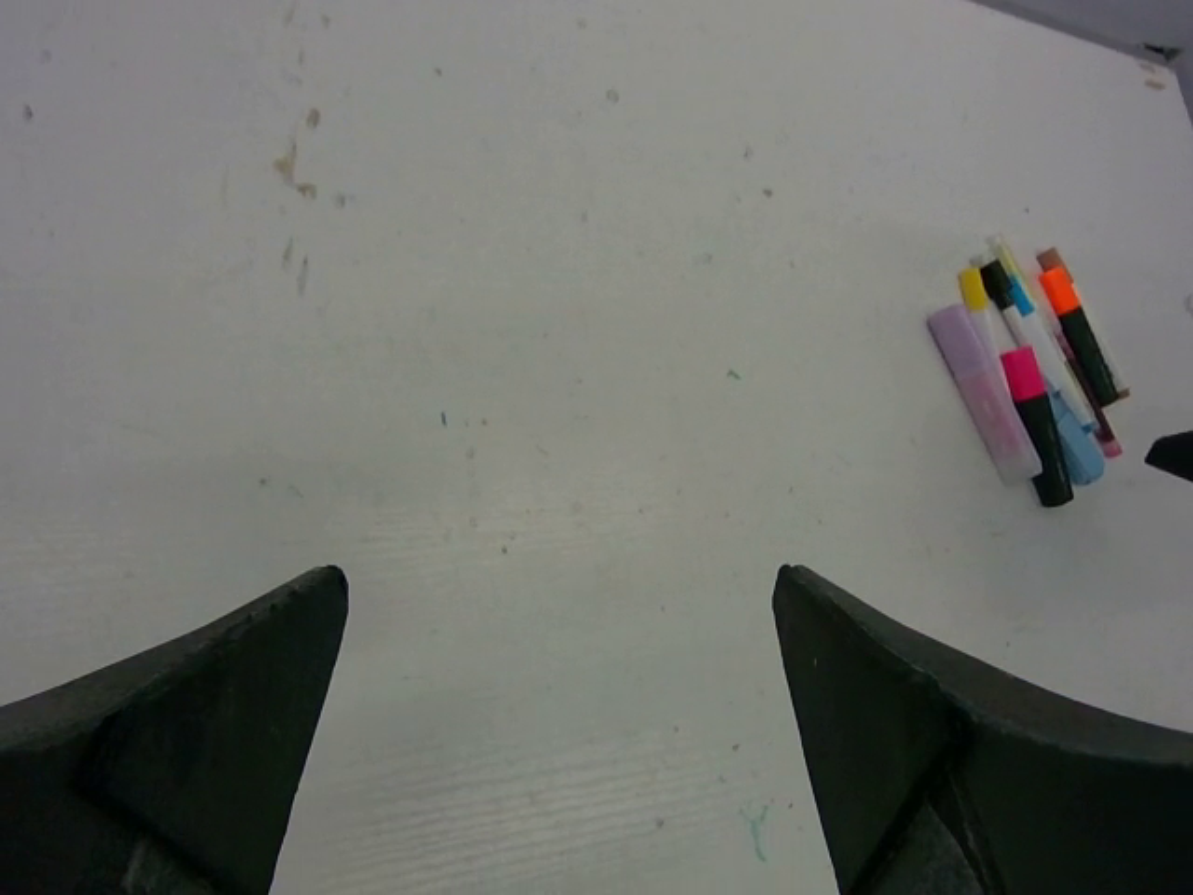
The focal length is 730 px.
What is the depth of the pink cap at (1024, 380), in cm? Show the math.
Actual size ≈ 3.1 cm
Opposite edges: (1015, 351), (1030, 397)
Size in pixels = √((1030 - 1015)² + (397 - 351)²) = 48 px
Depth = focal length × actual size / size in pixels = 730 × 3.1 / 48 = 47.1 cm
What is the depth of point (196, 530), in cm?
27.2
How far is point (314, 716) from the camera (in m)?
0.129
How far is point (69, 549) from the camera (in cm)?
25.5
